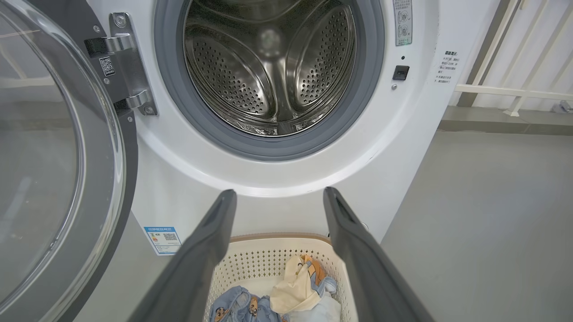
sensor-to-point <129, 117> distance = 28.2 cm.
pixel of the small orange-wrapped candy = No small orange-wrapped candy visible.
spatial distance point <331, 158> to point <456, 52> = 24.5 cm.
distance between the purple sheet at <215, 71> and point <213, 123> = No purple sheet in this image.
